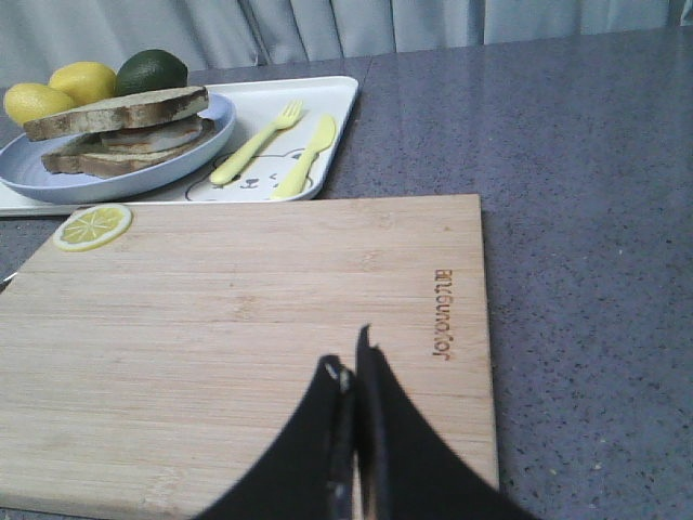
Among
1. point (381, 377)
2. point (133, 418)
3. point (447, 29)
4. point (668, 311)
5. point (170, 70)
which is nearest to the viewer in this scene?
point (381, 377)

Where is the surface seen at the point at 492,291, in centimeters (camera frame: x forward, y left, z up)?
(32.4, -9.0, -2.7)

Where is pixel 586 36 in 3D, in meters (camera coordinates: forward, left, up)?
(0.648, -0.293, 0.254)

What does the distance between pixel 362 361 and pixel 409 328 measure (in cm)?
18.2

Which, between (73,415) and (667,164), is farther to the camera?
(667,164)

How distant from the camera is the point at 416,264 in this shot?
12.89 inches

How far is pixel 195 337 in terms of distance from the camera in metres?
0.30

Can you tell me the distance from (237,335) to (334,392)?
0.715ft

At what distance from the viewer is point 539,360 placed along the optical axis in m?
0.28

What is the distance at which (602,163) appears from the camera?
1.379ft

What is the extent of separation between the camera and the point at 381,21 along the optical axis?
2.210 feet

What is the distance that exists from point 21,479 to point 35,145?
0.39 m

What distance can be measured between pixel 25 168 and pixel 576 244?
0.49 meters

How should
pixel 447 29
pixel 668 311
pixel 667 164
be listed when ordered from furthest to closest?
pixel 447 29 → pixel 667 164 → pixel 668 311

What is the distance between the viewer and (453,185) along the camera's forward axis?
42.3 cm

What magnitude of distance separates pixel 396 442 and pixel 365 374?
23 millimetres

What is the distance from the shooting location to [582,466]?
0.23 meters

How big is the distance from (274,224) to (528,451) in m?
0.22

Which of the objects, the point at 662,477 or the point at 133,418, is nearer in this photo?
the point at 662,477

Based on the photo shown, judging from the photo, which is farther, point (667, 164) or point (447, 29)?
point (447, 29)

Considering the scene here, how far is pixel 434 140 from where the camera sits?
48.9cm

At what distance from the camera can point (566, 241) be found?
0.35 meters

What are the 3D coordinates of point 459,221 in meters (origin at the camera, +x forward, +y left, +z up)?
(0.356, -0.078, 0.017)
